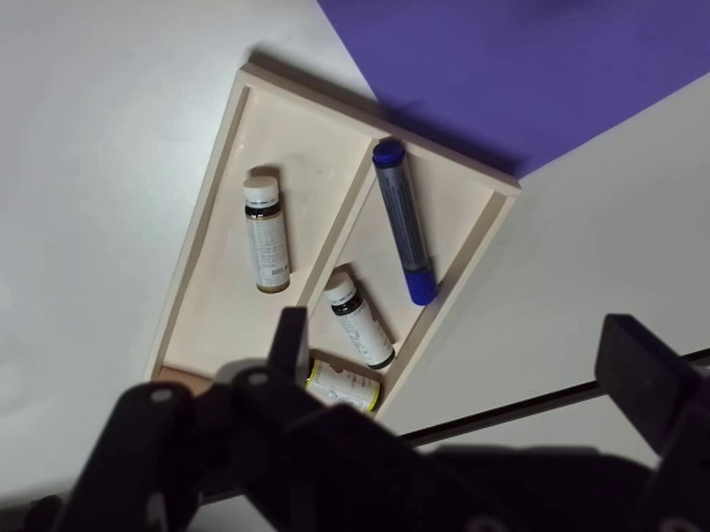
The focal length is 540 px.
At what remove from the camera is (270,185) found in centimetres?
33.7

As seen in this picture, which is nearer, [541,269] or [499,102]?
[499,102]

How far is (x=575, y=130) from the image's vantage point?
340 mm

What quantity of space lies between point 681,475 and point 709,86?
1.076ft

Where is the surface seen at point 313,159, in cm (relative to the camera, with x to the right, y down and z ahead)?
(-2.6, -6.8, 34.6)

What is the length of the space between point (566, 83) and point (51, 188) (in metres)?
0.335

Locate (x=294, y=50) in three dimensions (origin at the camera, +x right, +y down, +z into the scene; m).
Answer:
(-0.035, -0.125, 0.316)

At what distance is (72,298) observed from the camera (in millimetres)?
404

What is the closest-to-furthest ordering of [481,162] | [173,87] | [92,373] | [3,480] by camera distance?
1. [173,87]
2. [481,162]
3. [92,373]
4. [3,480]

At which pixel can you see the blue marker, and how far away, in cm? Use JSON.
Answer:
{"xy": [404, 219], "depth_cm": 33.0}

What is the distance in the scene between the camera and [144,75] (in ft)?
1.061

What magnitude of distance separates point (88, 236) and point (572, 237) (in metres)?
0.337

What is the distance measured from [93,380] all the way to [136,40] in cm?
27.4

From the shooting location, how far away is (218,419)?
0.364ft

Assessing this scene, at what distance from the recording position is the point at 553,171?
1.160 ft

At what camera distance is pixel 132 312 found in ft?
1.340

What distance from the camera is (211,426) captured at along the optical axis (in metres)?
0.110

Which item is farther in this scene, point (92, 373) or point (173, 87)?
point (92, 373)
